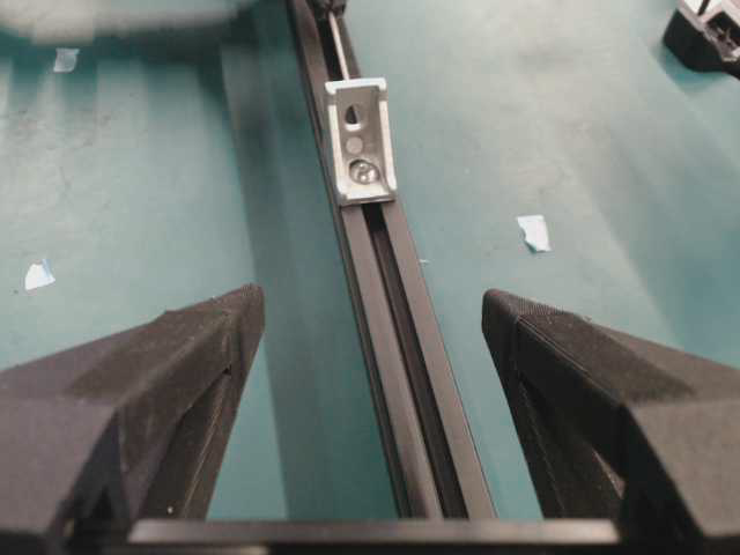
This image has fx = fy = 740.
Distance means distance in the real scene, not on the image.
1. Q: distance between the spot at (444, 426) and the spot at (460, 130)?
16.5 centimetres
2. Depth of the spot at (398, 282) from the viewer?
21.6 centimetres
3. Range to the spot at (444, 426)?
18.3 centimetres
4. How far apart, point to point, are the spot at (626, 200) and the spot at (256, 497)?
18.4 centimetres
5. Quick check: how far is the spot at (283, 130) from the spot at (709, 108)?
19.4 centimetres
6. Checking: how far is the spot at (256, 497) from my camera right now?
20.6 centimetres
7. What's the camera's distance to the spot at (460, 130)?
31.3 centimetres
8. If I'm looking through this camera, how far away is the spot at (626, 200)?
29.1 centimetres
